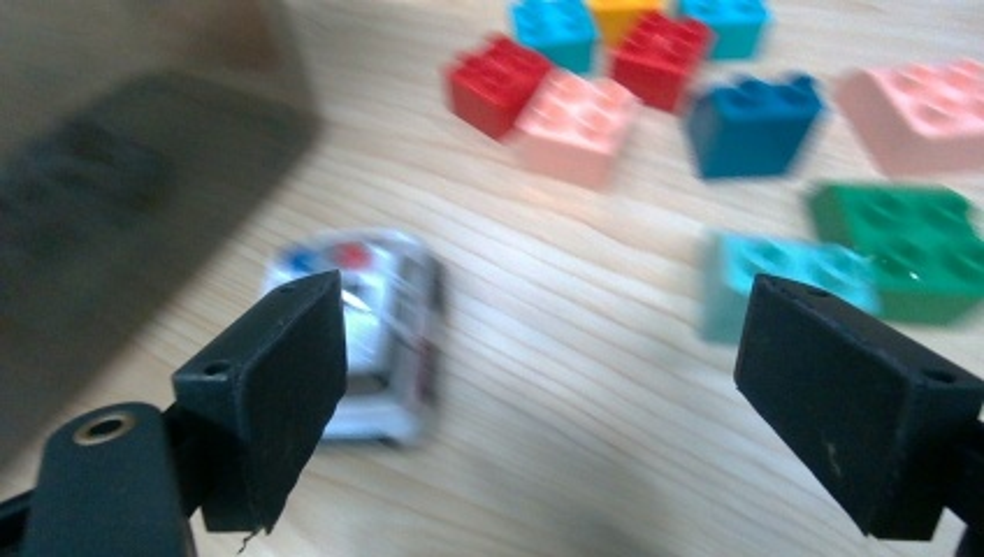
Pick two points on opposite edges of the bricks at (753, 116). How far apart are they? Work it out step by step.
Real size ≈ 3.3 cm
Edge pixels: (752, 77), (756, 176)
Apparent size = √((756 - 752)² + (176 - 77)²) = 99 px
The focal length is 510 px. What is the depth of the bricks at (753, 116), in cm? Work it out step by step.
Depth = focal length × real size / apparent size = 510 × 3.3 / 99 = 17.0 cm
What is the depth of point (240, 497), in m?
0.062
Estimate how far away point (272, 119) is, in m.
0.213
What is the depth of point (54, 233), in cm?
18.5
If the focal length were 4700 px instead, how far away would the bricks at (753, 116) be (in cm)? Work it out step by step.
Depth = focal length × real size / apparent size = 4700 × 3.3 / 99 = 156.7 cm
